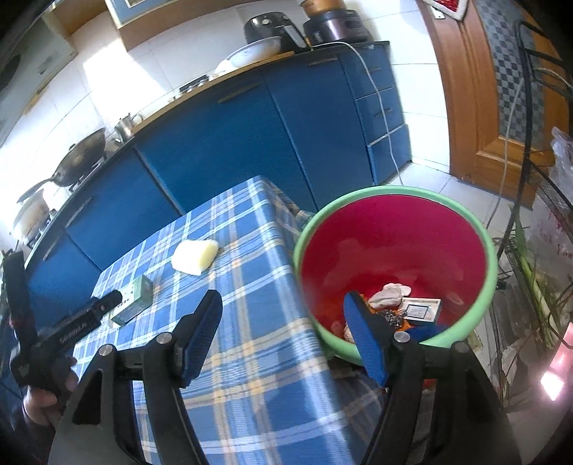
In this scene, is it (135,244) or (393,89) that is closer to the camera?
(135,244)

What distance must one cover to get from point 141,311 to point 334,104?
3.075ft

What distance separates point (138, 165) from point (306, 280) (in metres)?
0.605

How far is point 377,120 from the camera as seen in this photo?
36.28 inches

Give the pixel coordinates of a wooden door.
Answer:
[476, 89]

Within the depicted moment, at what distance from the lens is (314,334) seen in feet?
0.554

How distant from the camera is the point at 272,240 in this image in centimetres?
27.2

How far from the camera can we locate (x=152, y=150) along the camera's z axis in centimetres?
53.7

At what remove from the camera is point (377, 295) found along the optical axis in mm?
388

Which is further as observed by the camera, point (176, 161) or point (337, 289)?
point (176, 161)

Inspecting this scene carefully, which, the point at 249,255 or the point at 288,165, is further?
the point at 288,165

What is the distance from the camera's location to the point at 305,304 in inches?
7.70

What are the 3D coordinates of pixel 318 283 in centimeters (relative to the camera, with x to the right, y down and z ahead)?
(5.0, 6.8, 31.3)

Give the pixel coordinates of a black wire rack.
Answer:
[526, 131]

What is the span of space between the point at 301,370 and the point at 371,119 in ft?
3.600

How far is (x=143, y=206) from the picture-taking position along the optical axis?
597 mm

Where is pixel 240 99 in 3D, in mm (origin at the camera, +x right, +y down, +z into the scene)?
(-140, -444, 602)

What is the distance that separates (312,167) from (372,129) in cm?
41.2

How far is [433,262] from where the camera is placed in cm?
30.3
